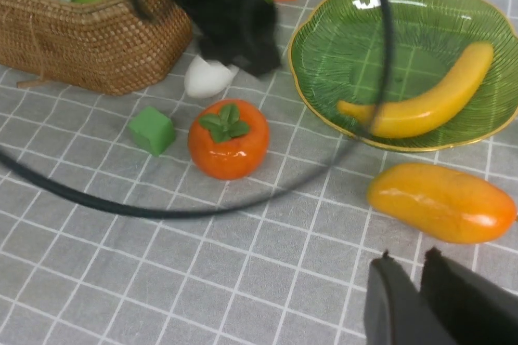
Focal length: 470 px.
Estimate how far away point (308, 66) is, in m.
0.550
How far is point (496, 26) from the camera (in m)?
0.522
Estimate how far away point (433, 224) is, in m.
0.408
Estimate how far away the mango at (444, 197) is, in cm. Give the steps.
True span ≈ 6.1 cm
Edge pixels: (429, 235), (456, 170)
Apparent span = √((456 − 429)² + (235 − 170)²) = 70 px
Distance = focal length × true span / apparent span = 470 × 6.1 / 70 = 41.0 cm
